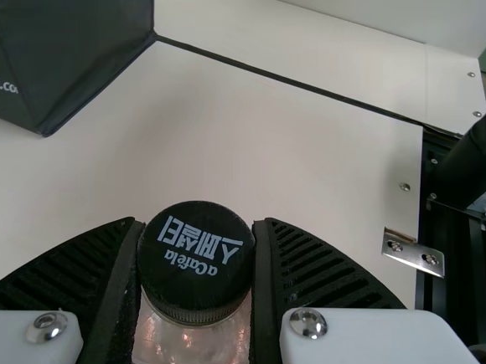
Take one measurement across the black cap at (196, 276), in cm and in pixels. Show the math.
True size ≈ 4.1 cm
Opposite edges: (196, 201), (196, 324)
Size in pixels = 324 - 201 = 123 px
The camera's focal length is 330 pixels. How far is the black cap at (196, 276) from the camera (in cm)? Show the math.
Distance from the camera = focal length * true size / size in pixels = 330 * 4.1 / 123 = 11.0 cm
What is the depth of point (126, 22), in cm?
47.6
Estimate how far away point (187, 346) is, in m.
0.12
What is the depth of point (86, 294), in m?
0.08
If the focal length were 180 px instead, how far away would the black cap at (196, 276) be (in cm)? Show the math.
Distance from the camera = focal length * true size / size in pixels = 180 * 4.1 / 123 = 6.0 cm
